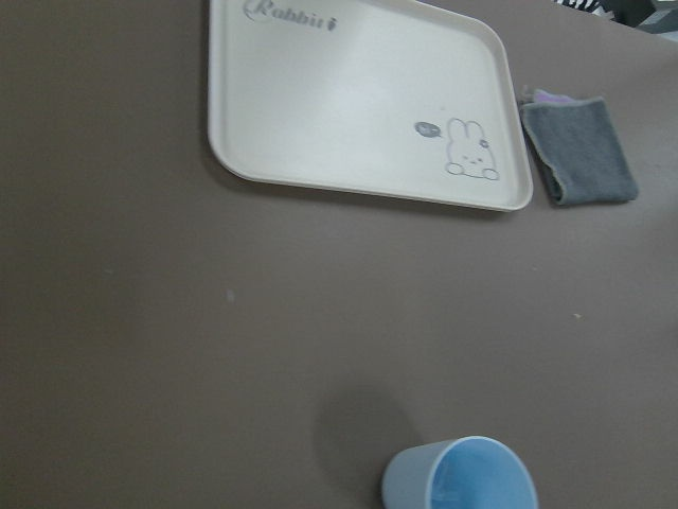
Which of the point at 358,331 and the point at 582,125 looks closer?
the point at 358,331

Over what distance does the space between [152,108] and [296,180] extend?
0.398 feet

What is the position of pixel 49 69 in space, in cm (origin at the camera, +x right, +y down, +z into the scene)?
(-21.0, -13.6, 35.6)

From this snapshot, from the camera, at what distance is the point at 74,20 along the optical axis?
374 mm

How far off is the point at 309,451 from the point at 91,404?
0.144 meters

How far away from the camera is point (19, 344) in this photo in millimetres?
298

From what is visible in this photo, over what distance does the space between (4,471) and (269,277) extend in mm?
197

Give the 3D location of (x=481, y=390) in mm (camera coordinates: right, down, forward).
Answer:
(117, 110, 405)

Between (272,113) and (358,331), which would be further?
(272,113)

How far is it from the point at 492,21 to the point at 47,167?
0.477m

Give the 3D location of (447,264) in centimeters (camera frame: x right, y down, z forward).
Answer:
(9.5, 0.6, 43.1)

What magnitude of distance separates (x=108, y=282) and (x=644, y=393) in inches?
18.89

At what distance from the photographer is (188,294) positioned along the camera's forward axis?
1.128ft

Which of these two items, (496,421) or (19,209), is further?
(496,421)

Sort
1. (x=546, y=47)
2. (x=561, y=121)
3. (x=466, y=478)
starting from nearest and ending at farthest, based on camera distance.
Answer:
1. (x=466, y=478)
2. (x=561, y=121)
3. (x=546, y=47)

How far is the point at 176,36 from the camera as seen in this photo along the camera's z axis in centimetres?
40.1

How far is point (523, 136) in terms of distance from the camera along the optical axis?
516mm

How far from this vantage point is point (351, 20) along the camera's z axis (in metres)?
0.475

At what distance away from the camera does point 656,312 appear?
50.8 centimetres

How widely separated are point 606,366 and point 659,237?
7.23 inches

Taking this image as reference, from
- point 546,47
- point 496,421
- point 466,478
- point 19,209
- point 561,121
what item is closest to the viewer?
point 19,209

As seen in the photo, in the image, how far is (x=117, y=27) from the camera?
0.385 metres

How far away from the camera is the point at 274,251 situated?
377mm
